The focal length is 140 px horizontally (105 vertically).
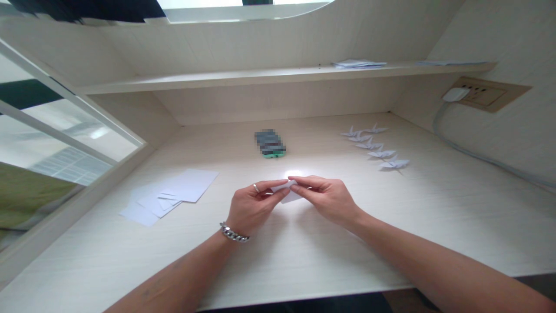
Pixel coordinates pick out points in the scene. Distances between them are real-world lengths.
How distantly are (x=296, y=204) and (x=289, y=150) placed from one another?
0.222 metres

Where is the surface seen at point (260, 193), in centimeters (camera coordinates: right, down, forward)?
(-4.4, 9.3, 26.0)

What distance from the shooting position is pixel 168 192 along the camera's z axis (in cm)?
32.3

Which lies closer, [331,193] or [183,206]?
[331,193]

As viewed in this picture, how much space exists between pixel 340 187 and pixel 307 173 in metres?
0.153

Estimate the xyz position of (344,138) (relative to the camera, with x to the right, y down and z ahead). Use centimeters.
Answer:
(20.6, -8.5, 46.6)

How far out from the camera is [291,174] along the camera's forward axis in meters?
0.364

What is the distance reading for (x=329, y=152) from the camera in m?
0.423

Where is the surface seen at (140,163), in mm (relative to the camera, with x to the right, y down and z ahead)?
(-428, 25, 410)

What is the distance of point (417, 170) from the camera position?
1.127 feet

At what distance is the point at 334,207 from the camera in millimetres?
200

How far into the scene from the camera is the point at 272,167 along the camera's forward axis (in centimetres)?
38.1

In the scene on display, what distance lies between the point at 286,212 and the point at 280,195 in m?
0.075

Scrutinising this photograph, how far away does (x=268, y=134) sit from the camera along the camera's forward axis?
0.500m

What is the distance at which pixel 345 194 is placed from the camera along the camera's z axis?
0.208m

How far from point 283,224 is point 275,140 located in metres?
0.331

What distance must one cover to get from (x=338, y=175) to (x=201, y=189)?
34.2 centimetres

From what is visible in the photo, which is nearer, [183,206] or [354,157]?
[183,206]

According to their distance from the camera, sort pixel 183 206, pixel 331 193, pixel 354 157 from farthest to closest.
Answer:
1. pixel 354 157
2. pixel 183 206
3. pixel 331 193

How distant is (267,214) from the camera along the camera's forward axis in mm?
211

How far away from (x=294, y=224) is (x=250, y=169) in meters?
0.207

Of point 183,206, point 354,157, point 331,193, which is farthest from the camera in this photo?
point 354,157
